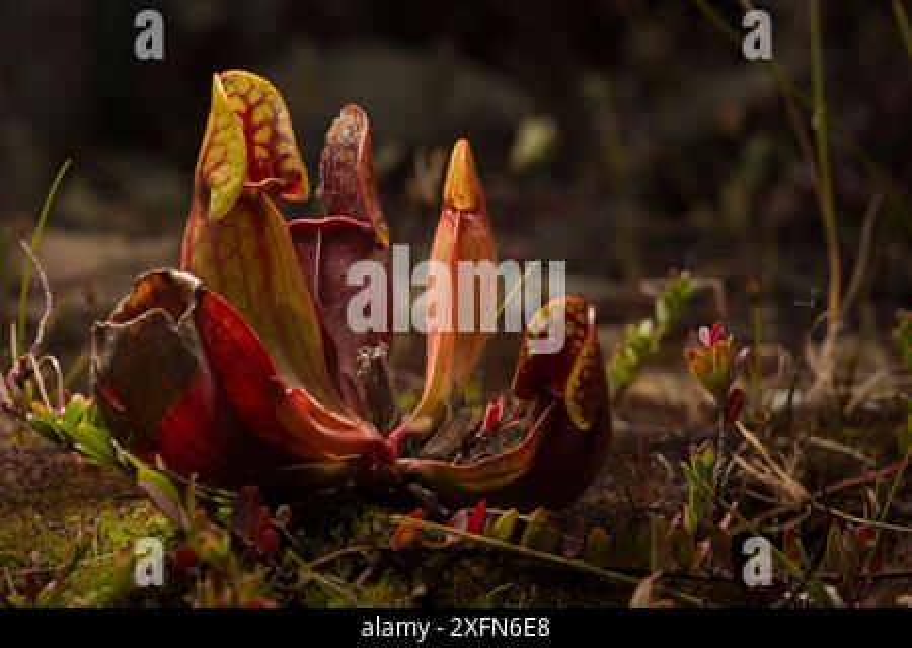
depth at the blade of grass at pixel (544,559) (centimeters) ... 49
